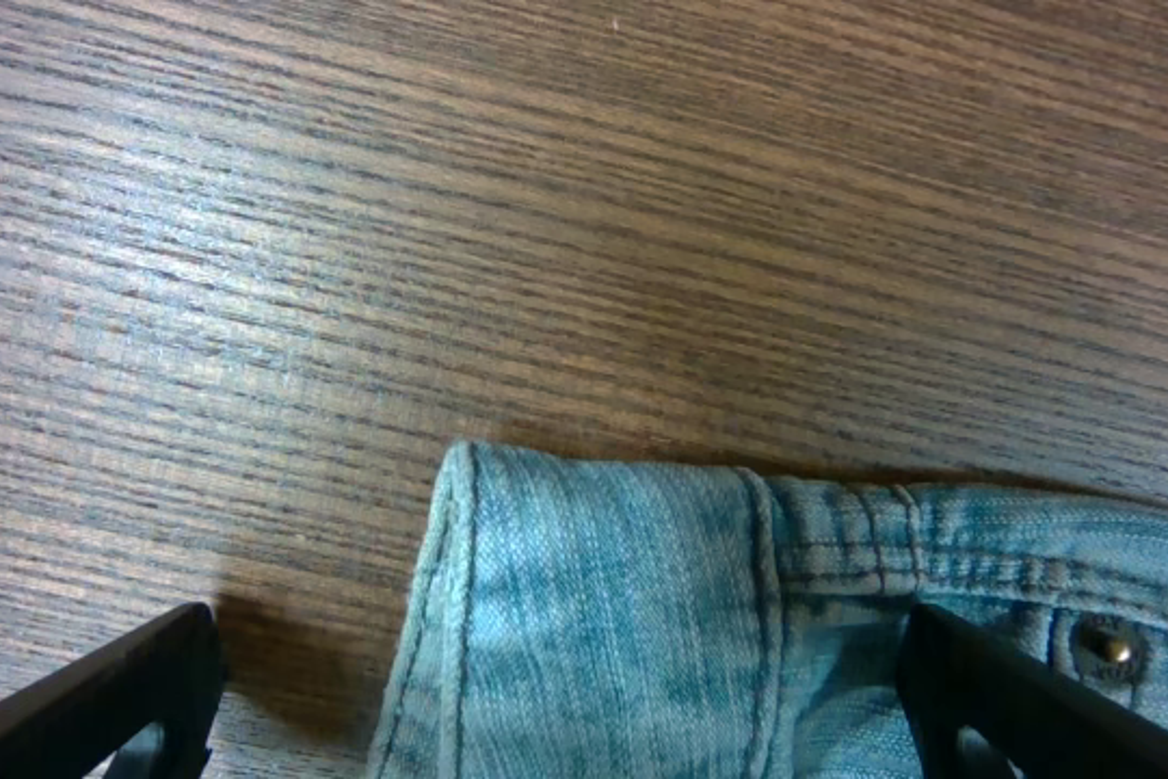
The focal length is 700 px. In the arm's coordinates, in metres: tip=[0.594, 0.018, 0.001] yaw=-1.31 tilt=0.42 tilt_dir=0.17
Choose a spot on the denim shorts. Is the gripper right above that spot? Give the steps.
Denim shorts: at (658, 613)
Going straight down, the gripper lands at: (558, 639)
Error right in the picture ≈ 0.015 m
Error up in the picture ≈ 0.004 m
Picture right, in the arm's axes = (cos(yaw), sin(yaw)) = (cos(-1.31), sin(-1.31)) = (0.258, -0.966)
Picture up, in the arm's axes = (-sin(yaw), cos(yaw)) = (0.966, 0.258)
Move = error right × picture right + error up × picture up = 0.015 × (0.258, -0.966) + 0.004 × (0.966, 0.258) = (0.008, -0.013) m
New position = tip + move = (0.594, 0.018) + (0.008, -0.013) = (0.602, 0.005) m
Distance to move = √(0.008² + (-0.013)²) = 0.015 m
Lined up (within 0.02 m)? 0.015 < 0.02, so yes
